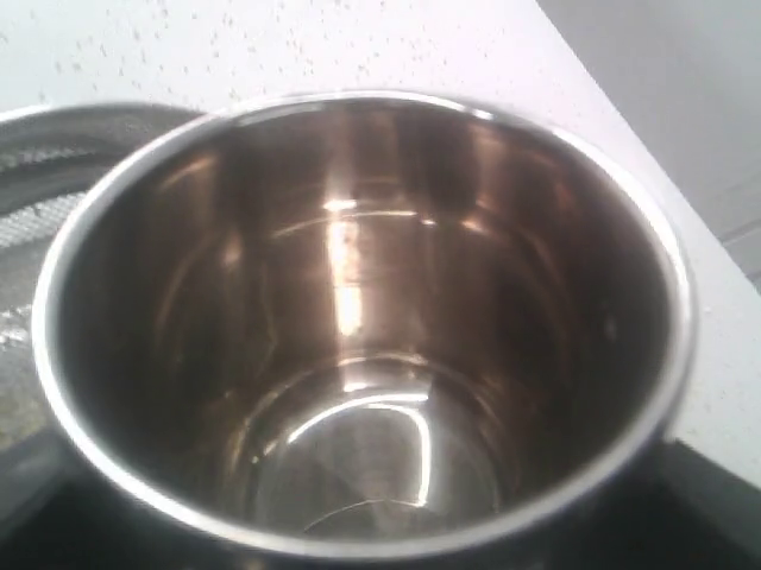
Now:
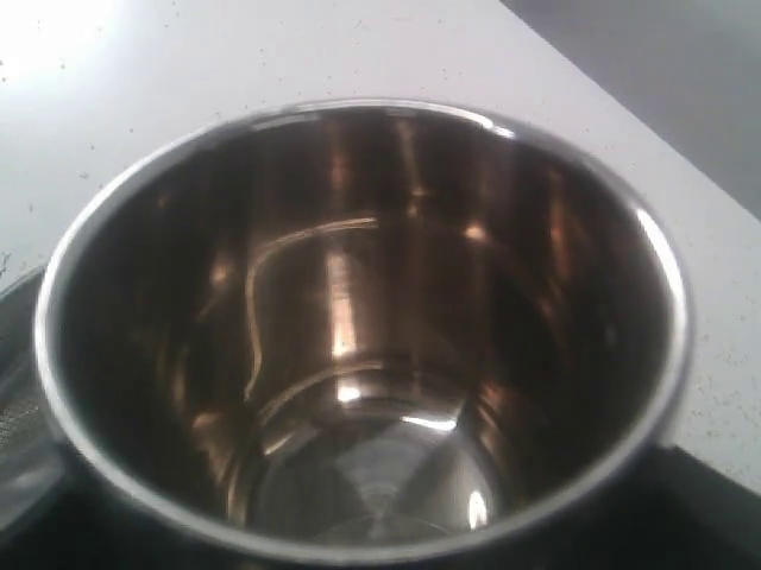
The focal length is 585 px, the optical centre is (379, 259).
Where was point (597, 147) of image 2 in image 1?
[551, 116]
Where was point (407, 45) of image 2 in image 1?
out of view
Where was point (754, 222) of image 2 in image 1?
[677, 212]
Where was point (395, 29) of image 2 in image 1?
out of view
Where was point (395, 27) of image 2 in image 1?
out of view
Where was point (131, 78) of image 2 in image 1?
out of view
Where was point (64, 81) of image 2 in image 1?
out of view
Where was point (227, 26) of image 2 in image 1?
out of view
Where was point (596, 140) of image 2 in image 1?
[550, 108]
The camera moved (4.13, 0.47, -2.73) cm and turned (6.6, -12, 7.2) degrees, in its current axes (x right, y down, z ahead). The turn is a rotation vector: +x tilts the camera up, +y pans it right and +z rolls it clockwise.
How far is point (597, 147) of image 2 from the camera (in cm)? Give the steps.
Same point in image 1: (551, 116)
Lens distortion: small
Without the rotation = (551, 116) rotated by (-6.6, 12, -7.2) degrees = (672, 147)
Shift in x = 672 - 597 = 75 px
Pixels from centre = 672 - 379 = 293 px
Depth = (focal length * move right - pixels from centre * move ahead) / shift = (585 * 4.13 - 293 * (-2.73)) / 75 = (2416.05 - (-799.89)) / 75 = 3215.94 / 75 = 42.9 cm
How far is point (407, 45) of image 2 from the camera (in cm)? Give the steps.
Same point in image 1: out of view, so can't triangulate
Estimated depth ~ 46.6 cm
